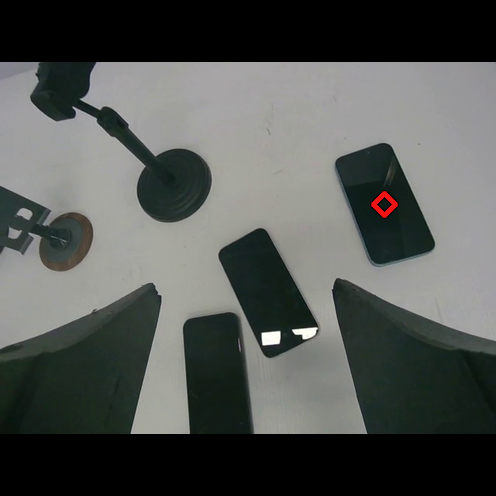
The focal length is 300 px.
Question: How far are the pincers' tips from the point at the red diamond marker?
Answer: 25.9 centimeters

